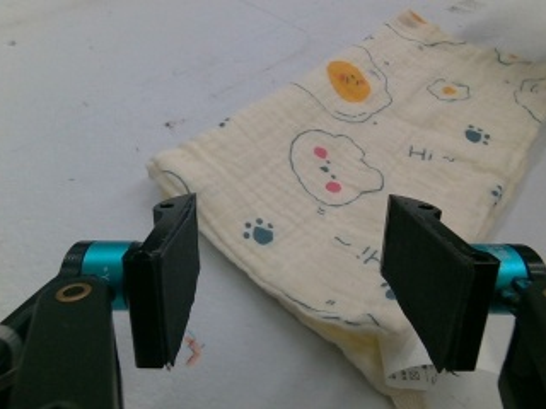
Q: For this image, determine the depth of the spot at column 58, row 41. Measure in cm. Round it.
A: The spot at column 58, row 41 sits 28 cm from the camera.
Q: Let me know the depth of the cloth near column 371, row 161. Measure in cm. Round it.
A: The distance from the camera to the cloth near column 371, row 161 is 22 cm.
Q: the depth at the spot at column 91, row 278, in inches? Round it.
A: From where the picture was taken, the spot at column 91, row 278 is about 3 in away.
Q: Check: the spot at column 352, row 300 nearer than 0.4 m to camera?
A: yep
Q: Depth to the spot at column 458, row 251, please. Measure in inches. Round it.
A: From the lens, the spot at column 458, row 251 is about 3 in away.
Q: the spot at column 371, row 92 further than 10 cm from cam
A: yep
